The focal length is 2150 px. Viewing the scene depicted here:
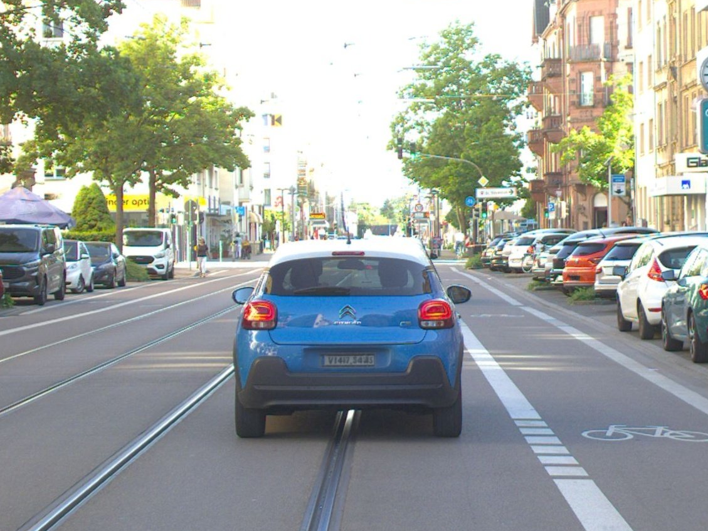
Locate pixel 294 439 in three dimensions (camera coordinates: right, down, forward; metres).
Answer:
(-0.44, 1.29, 16.00)

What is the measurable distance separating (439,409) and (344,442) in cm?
99

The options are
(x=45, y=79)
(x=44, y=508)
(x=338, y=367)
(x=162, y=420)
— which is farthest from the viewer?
(x=45, y=79)

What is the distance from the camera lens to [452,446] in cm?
1561

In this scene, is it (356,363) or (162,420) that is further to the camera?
(162,420)

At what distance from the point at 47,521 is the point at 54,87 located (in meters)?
36.8

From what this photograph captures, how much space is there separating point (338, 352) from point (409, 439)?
1232 millimetres

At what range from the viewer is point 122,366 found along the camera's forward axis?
25.7 m

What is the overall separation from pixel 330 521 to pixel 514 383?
10.4 m

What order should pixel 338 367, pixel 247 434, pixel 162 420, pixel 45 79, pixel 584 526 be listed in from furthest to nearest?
pixel 45 79, pixel 162 420, pixel 247 434, pixel 338 367, pixel 584 526

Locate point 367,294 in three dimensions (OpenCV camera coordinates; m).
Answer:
(0.09, 0.21, 15.39)

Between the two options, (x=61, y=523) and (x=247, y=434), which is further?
(x=247, y=434)

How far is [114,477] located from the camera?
13.8 metres

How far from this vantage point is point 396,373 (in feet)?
49.5

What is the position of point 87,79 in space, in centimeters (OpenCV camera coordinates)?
(-591, -409, 4789)

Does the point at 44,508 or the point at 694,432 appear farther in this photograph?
the point at 694,432

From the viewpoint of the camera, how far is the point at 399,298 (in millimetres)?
15190

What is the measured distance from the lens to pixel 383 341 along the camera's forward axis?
1515 centimetres

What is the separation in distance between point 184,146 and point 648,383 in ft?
188

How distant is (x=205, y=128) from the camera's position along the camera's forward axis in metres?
75.9

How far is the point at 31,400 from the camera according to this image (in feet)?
66.6

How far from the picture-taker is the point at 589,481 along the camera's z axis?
13.5 meters

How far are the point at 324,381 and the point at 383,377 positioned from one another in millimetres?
415
